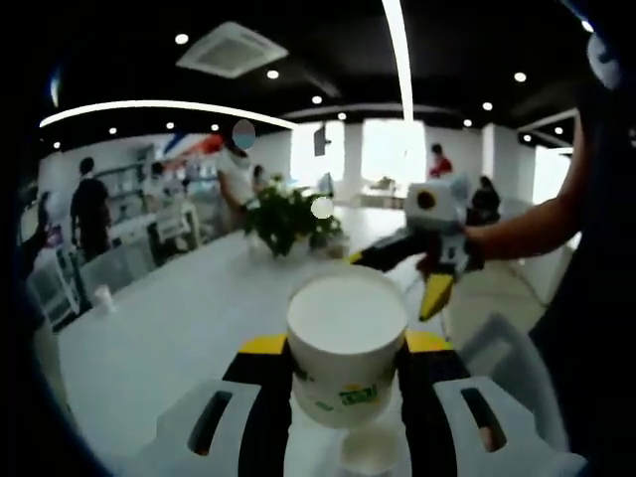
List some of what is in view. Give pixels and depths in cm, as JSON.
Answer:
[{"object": "paper cup", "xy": [346, 358], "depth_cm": 7.2}]

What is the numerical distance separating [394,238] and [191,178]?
4.174 meters

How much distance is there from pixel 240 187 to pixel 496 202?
10.462ft

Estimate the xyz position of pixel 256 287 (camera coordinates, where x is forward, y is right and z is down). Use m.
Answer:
(0.671, -0.279, 0.145)

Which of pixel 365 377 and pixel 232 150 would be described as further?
pixel 232 150

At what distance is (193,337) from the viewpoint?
0.413m

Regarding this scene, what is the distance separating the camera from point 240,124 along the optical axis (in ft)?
4.291

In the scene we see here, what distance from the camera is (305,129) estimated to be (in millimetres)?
5184

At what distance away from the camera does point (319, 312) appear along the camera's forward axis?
0.088 m

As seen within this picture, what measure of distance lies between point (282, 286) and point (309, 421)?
469 mm

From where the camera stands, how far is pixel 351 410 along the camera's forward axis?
8.6 cm

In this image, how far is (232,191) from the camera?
1310mm

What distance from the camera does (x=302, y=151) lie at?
5.395 meters

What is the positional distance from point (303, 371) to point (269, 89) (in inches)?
178.50

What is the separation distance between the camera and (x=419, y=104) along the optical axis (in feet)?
11.218

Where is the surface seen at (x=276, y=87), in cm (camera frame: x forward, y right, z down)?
(310.0, -119.5, -300.1)

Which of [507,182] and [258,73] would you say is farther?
[507,182]

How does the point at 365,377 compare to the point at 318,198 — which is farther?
the point at 318,198
